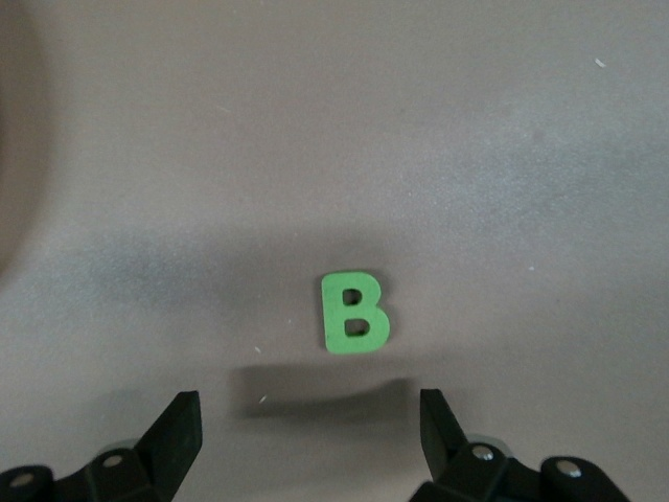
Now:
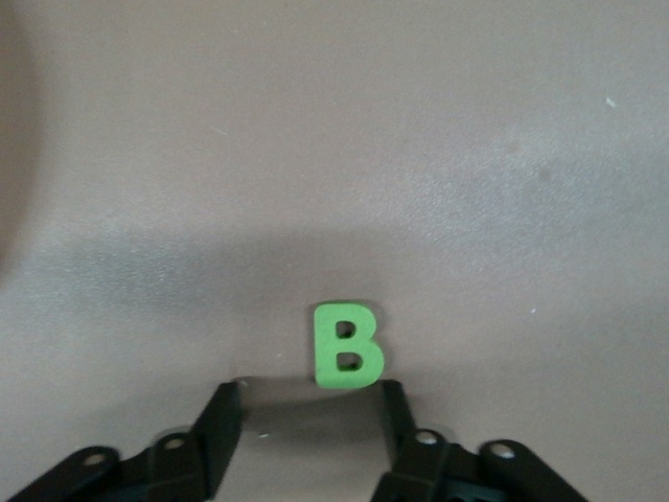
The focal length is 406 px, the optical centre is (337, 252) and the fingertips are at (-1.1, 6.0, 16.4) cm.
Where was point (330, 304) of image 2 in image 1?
[336, 274]
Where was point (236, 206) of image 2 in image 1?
[243, 180]
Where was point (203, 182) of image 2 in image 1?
[209, 160]
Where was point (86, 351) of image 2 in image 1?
[88, 344]
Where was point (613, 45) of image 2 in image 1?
[600, 6]
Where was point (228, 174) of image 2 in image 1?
[234, 149]
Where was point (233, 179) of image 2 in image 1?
[239, 154]
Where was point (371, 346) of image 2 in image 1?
[377, 312]
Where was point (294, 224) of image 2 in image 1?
[298, 195]
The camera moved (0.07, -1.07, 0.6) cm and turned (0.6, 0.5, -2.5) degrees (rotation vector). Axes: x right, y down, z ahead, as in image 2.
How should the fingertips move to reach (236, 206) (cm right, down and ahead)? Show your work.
Match in image 1: (243, 180)
Lens distortion: small
With the camera's turn undone = (243, 180) rotated by (-0.6, -0.5, 2.5) degrees = (243, 180)
Parallax in y = 180 - 206 = -26 px
Pixels from centre = 180 - 252 = -72 px
Depth = (focal length * move down - pixels from centre * move ahead) / parallax = (406 * (-1.07) - (-72) * 0.6) / (-26) = (-434.42 - (-43.2)) / (-26) = -391.22 / (-26) = 15.0 cm
Right of the camera = (x - centre x) * depth / focal length = (236 - 337) * 15.0 / 406 = -3.7 cm
Down from the camera = (y - centre y) * depth / focal length = (206 - 252) * 15.0 / 406 = -1.7 cm
From the fingertips = (right, down, depth) - fingertips = (-3.7, -1.7, 15.0) - (-1.1, 6.0, 16.4) = (-2.6, -7.7, -1.4) cm
Between the fingers? no
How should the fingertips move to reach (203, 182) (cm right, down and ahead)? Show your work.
Match in image 1: (209, 160)
Lens distortion: small
With the camera's turn undone = (209, 160) rotated by (-0.6, -0.5, 2.5) degrees = (209, 159)
Parallax in y = 159 - 182 = -23 px
Pixels from centre = 159 - 252 = -93 px
Depth = (focal length * move down - pixels from centre * move ahead) / parallax = (406 * (-1.07) - (-93) * 0.6) / (-23) = (-434.42 - (-55.8)) / (-23) = -378.62 / (-23) = 16.5 cm
Right of the camera = (x - centre x) * depth / focal length = (203 - 337) * 16.5 / 406 = -5.4 cm
Down from the camera = (y - centre y) * depth / focal length = (182 - 252) * 16.5 / 406 = -2.8 cm
From the fingertips = (right, down, depth) - fingertips = (-5.4, -2.8, 16.5) - (-1.1, 6.0, 16.4) = (-4.3, -8.8, 0.1) cm
Between the fingers? no
